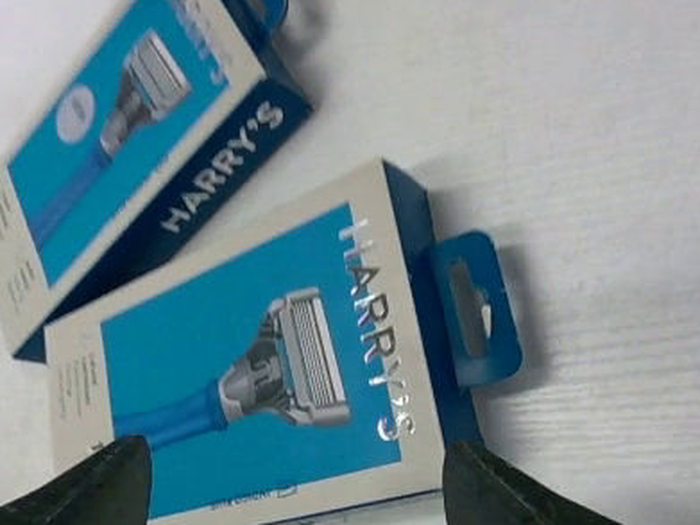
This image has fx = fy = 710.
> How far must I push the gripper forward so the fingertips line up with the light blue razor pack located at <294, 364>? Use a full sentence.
The fingertips would come level with the light blue razor pack located at <294, 364> after a forward move of 7.4 centimetres.
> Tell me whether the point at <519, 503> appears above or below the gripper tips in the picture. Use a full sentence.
The point at <519, 503> appears below the gripper tips in the picture.
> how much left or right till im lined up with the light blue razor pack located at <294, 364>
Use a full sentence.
Relative to the jaws, the side-to-side position of the light blue razor pack located at <294, 364> is 0.2 centimetres right.
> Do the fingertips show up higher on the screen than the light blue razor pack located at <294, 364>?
No.
